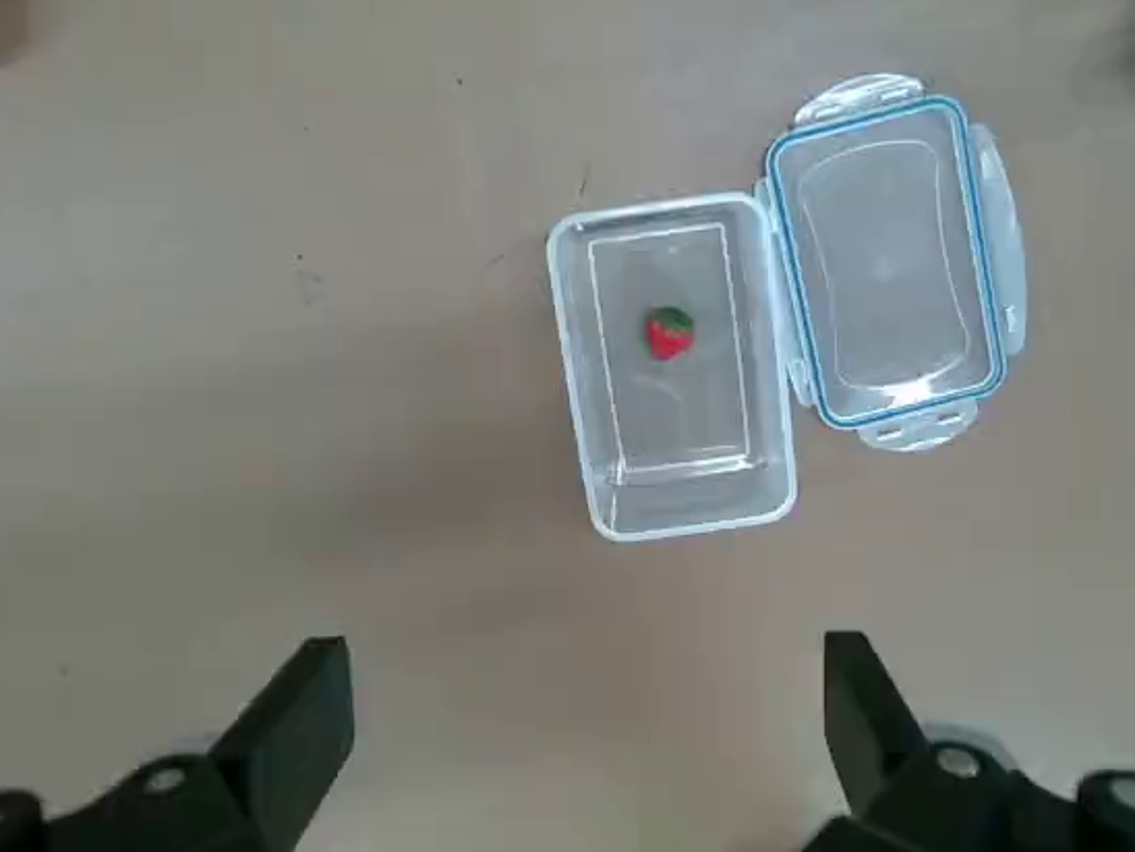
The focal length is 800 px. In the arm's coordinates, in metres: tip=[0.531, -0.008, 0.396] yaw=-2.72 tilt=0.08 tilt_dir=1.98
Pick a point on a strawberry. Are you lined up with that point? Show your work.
Strawberry: at (670, 332)
Going straight down, the gripper lands at: (628, 325)
Error right in the picture ≈ 0.027 m
Error up in the picture ≈ -0.002 m
Picture right, in the arm's axes = (cos(yaw), sin(yaw)) = (cos(-2.72), sin(-2.72)) = (-0.912, -0.409)
Picture up, in the arm's axes = (-sin(yaw), cos(yaw)) = (0.409, -0.912)
Move = error right · picture right + error up · picture up = 0.027 · (-0.912, -0.409) + (-0.002) · (0.409, -0.912) = (-0.025, -0.009) m
Target = tip + move = (0.531, -0.008) + (-0.025, -0.009) = (0.506, -0.017) m
Distance to move = √((-0.025)² + (-0.009)²) = 0.027 m
Lined up (within 0.02 m)? 0.027 ≥ 0.02, so no
